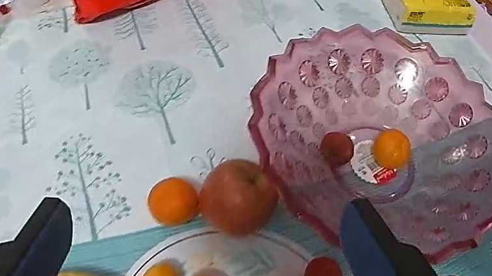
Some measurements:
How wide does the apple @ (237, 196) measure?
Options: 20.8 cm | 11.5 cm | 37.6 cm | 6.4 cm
6.4 cm
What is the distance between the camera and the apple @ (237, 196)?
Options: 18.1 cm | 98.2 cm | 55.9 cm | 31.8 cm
31.8 cm
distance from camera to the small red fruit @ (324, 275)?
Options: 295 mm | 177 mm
295 mm
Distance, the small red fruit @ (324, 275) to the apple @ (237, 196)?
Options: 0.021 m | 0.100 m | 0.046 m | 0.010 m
0.100 m
